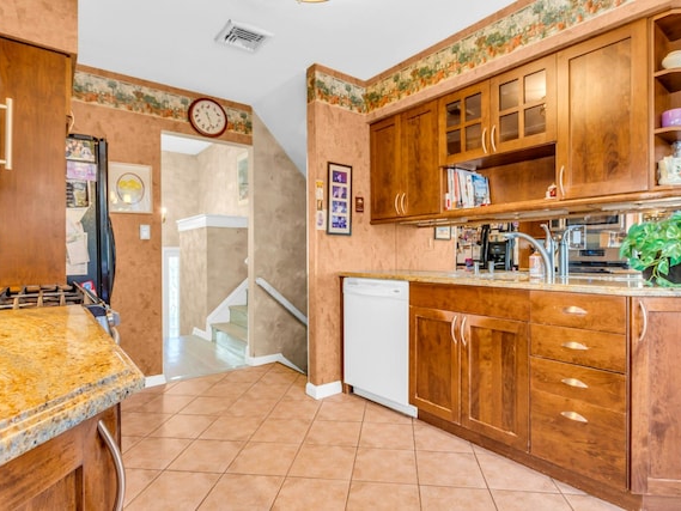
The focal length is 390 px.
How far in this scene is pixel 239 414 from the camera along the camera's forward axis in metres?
2.57

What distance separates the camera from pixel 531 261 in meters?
2.14

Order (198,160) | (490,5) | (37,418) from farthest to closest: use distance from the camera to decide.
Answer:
(198,160) → (490,5) → (37,418)

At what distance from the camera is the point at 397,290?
2.52m

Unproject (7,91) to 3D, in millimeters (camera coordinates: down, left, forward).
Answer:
(-734, 1486, 1784)

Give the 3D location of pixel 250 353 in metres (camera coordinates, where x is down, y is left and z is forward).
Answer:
(0.93, 0.85, 3.71)

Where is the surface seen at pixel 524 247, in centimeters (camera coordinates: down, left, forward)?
(-5, -121, 251)

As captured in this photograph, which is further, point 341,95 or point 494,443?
point 341,95

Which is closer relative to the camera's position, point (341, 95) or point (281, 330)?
point (341, 95)

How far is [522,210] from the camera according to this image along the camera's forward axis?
2258 millimetres

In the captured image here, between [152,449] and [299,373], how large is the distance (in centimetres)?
147

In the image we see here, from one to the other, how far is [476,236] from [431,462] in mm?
1566

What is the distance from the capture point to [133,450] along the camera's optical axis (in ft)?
6.94

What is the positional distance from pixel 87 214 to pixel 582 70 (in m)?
2.98

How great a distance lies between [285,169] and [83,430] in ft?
11.6

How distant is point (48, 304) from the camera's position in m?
1.32

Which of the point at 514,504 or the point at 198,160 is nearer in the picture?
the point at 514,504

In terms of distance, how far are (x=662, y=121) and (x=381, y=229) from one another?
6.31 ft

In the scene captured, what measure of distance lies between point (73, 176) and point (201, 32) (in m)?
1.22

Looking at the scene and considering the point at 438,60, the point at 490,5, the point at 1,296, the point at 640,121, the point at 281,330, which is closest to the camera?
the point at 1,296

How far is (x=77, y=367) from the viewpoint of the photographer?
0.62 m

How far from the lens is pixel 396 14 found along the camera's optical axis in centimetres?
229

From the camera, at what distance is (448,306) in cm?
221
